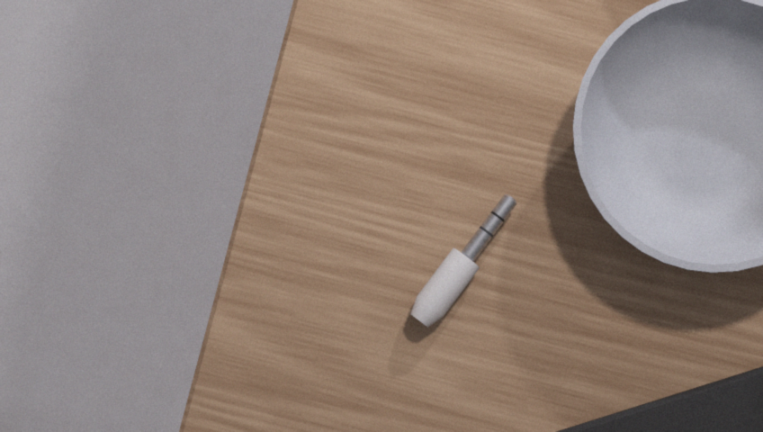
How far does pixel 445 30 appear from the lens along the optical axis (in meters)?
0.78

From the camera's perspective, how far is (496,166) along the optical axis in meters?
0.77

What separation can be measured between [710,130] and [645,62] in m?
0.04

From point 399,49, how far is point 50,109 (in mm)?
837

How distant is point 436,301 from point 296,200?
0.07 metres

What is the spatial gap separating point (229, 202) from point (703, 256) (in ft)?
2.79

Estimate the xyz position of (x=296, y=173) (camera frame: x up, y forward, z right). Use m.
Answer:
(0.017, 0.774, -0.034)

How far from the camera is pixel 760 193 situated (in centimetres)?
76.7

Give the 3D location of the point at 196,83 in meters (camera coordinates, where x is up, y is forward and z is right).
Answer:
(0.108, 1.567, -0.151)

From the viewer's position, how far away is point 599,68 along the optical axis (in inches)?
29.43

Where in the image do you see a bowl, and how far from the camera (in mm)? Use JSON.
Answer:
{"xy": [678, 132], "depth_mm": 770}

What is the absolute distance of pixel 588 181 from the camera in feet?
2.43

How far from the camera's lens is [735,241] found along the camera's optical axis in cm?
75.5

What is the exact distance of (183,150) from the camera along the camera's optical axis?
1.56 meters

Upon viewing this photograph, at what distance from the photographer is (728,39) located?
2.508 ft
